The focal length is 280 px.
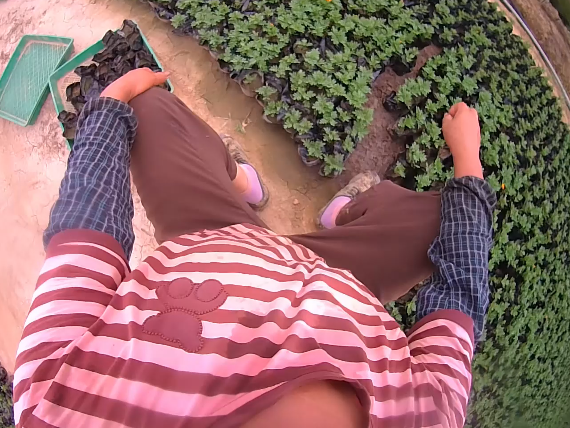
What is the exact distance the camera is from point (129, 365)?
0.14 m

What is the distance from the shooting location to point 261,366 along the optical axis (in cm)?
17.0

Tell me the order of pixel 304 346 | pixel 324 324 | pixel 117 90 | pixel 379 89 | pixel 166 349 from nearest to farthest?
pixel 166 349, pixel 304 346, pixel 324 324, pixel 117 90, pixel 379 89

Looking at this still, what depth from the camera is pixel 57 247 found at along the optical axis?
19.7 centimetres

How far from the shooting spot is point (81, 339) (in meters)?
0.14

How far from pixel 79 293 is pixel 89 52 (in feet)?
3.32

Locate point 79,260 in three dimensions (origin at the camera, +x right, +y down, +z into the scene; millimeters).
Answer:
(-184, 44, 196)

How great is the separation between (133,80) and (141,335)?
40.0 centimetres

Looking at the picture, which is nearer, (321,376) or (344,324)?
(321,376)

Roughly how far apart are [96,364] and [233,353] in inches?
3.87

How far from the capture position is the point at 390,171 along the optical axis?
2.635ft

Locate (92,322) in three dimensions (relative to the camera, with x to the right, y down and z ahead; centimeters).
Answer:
(-14.3, 8.5, 15.9)

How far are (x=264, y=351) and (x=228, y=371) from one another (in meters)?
0.03

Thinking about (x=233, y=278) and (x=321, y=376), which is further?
(x=233, y=278)

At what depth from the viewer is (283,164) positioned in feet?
2.72

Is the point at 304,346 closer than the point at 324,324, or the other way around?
the point at 304,346

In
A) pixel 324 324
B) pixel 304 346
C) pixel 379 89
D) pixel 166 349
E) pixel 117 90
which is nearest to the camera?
pixel 166 349

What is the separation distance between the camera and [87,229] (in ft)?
0.73

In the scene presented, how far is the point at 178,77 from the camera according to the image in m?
0.79

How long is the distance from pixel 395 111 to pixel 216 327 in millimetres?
887

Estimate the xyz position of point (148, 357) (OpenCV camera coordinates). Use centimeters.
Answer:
(-8.8, 9.9, 15.1)

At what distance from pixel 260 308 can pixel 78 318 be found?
0.496 ft

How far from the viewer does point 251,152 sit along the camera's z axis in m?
0.80
